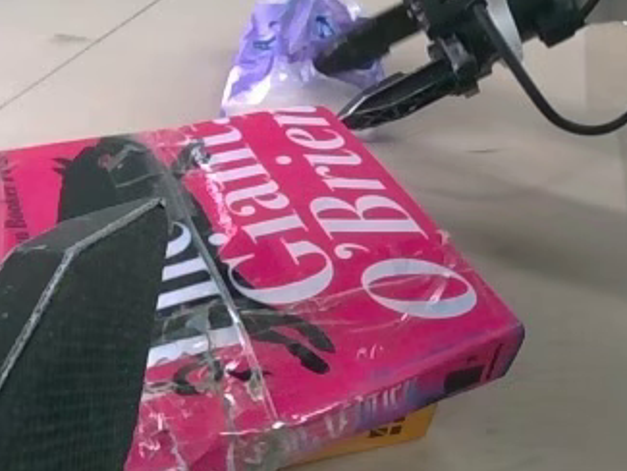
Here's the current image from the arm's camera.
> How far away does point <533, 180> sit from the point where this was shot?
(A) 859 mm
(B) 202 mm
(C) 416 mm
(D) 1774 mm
(C) 416 mm
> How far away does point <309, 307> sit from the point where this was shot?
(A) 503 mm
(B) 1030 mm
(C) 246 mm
(C) 246 mm
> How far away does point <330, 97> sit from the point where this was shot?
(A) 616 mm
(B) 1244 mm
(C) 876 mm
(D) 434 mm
(D) 434 mm
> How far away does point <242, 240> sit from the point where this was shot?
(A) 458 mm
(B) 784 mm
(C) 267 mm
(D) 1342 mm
(C) 267 mm
